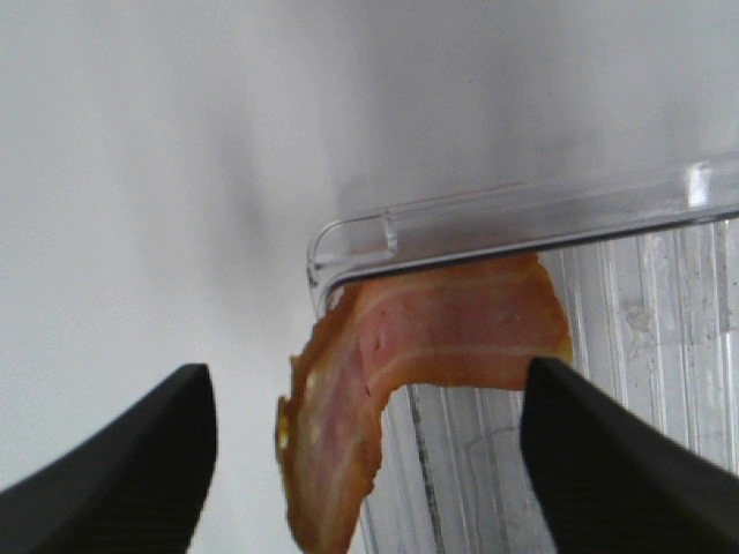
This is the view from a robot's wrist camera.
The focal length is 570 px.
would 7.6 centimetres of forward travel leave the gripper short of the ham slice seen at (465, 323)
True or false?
False
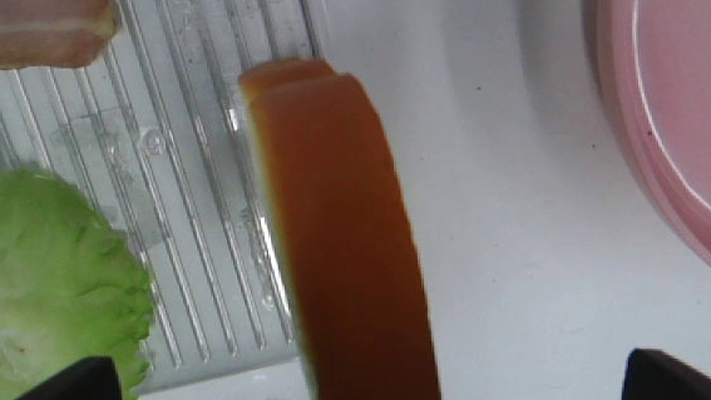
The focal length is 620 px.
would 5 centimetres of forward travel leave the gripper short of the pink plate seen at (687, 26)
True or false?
True
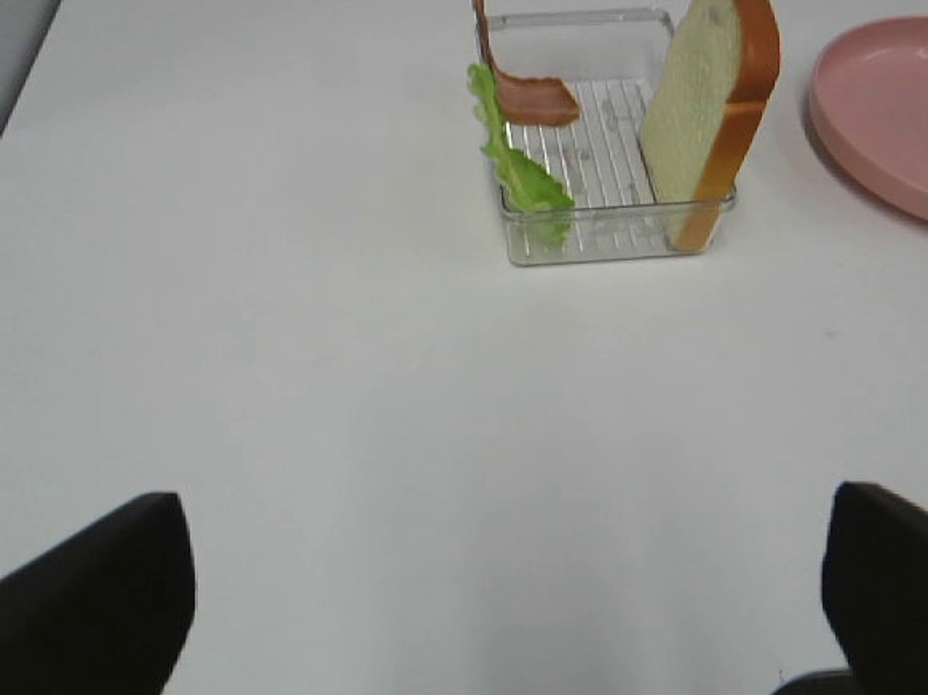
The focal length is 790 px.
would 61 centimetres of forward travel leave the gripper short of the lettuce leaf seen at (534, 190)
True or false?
False
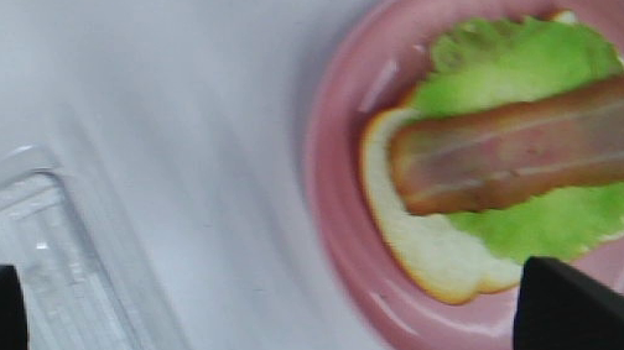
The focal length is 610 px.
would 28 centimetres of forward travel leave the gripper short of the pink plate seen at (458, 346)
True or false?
False
